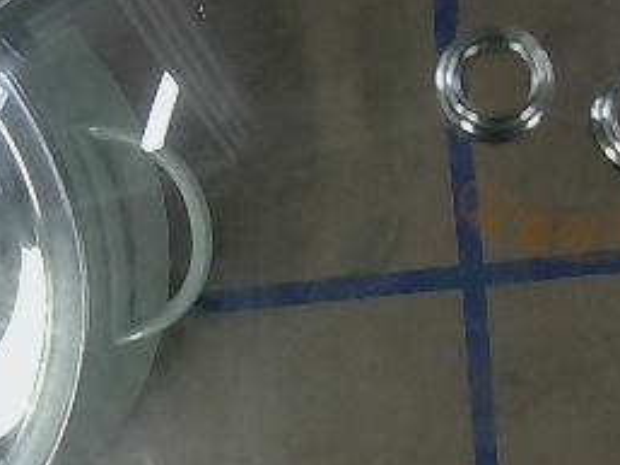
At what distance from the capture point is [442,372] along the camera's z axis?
45.2cm

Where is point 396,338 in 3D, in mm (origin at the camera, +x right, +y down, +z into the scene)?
(35, 42, 442)

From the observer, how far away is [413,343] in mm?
446

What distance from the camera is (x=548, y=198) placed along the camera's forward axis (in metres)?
0.43

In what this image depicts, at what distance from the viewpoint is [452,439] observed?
0.46 meters

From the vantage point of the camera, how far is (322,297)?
0.42 metres

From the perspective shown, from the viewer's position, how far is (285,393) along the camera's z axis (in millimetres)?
407

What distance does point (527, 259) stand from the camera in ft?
1.47

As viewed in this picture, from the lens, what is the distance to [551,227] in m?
0.44

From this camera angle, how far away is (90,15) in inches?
7.79
